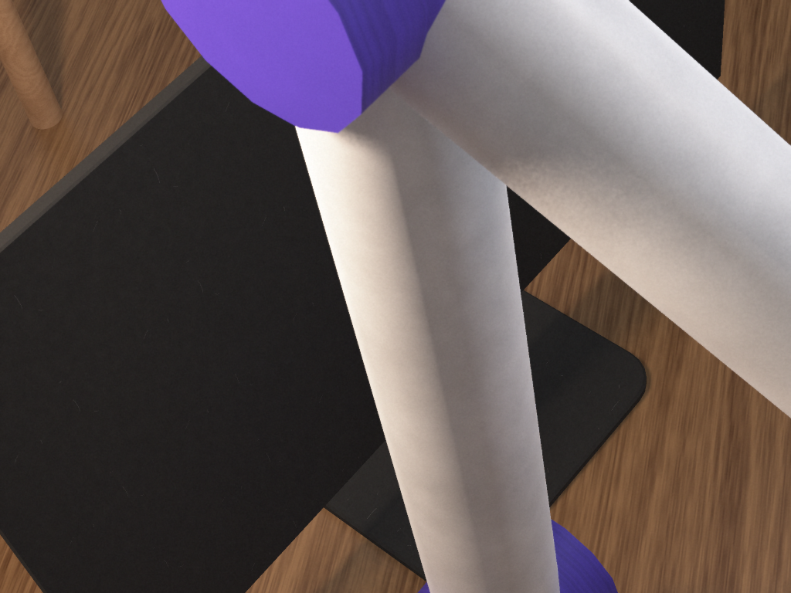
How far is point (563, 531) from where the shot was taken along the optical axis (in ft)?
2.49

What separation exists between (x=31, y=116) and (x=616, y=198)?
0.95 metres

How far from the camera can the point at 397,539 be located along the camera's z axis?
40.10 inches

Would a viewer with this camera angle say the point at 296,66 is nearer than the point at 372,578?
Yes

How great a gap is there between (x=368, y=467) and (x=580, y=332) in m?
0.18

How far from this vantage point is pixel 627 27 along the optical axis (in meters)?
0.42

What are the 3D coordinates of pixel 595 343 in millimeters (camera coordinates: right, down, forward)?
(141, 33, 1089)

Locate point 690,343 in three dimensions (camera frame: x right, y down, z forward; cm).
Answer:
(20.9, 3.4, 109.0)

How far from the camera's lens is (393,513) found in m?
1.03

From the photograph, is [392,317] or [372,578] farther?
[372,578]

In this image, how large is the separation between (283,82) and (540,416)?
671 millimetres

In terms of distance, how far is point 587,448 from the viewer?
1040mm

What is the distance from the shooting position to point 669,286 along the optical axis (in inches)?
17.40

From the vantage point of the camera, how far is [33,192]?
1.26 metres

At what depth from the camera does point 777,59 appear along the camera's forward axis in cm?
123.6

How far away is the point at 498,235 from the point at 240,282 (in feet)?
0.90

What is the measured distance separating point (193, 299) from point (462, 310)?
0.25m

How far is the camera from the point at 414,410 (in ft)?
1.86

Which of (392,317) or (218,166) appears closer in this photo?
(392,317)

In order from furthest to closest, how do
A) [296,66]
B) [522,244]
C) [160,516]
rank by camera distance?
[522,244] > [160,516] > [296,66]

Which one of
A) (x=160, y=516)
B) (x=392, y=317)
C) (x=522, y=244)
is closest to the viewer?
(x=392, y=317)

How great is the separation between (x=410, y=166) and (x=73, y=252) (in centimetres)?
23.9

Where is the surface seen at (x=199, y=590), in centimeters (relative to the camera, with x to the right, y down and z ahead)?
(-11.2, 16.8, 87.8)
